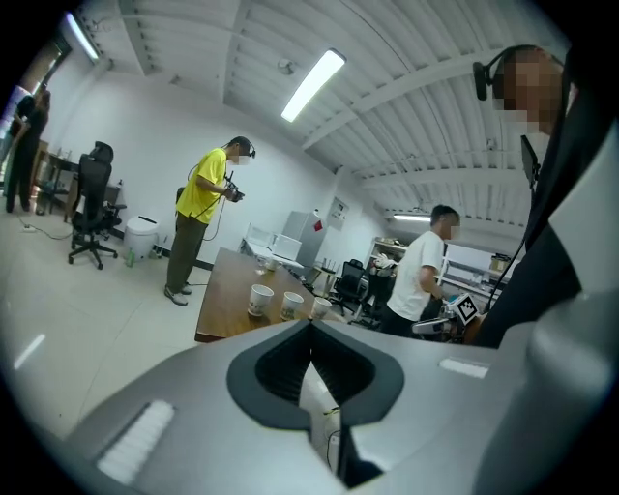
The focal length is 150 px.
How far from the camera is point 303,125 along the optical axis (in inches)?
85.19

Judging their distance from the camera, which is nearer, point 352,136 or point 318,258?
point 352,136

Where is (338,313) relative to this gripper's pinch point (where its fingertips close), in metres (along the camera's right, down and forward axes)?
(0.583, 1.302, 2.600)

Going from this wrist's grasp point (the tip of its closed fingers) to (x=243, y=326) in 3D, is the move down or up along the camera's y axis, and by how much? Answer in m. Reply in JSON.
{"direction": "down", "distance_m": 0.181}

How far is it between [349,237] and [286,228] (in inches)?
63.08

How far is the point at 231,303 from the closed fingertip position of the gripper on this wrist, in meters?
0.47

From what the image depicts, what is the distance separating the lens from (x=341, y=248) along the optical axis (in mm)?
3358

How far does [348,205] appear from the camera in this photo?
3.21 m

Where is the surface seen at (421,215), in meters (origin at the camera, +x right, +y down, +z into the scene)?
(2.420, -0.659, 2.672)

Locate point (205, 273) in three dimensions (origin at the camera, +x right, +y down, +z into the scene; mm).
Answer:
(-1684, 450, 2067)

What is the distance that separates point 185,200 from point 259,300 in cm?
112.2

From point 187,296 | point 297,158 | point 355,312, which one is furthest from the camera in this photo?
point 355,312

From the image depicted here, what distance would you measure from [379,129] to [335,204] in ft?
5.40

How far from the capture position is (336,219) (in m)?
3.10

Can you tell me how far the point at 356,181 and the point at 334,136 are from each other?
1.28 m

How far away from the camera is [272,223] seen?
2584mm

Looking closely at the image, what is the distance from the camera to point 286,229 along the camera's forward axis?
2.60 m

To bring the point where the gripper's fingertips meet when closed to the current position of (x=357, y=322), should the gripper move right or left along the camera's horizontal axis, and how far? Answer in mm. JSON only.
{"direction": "right", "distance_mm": 874}

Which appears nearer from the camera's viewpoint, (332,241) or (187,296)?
(187,296)

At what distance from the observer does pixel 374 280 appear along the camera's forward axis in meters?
2.20

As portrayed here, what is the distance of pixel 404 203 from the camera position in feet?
10.78

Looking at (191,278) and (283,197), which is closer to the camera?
(191,278)

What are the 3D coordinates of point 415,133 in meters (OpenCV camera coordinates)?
(1.463, -1.543, 1.449)

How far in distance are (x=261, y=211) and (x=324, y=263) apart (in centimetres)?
147.8

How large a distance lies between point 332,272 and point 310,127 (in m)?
2.68

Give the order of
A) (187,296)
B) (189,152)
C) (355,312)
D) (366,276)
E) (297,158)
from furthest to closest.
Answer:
(366,276)
(355,312)
(297,158)
(189,152)
(187,296)

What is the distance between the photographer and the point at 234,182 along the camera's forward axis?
7.056ft
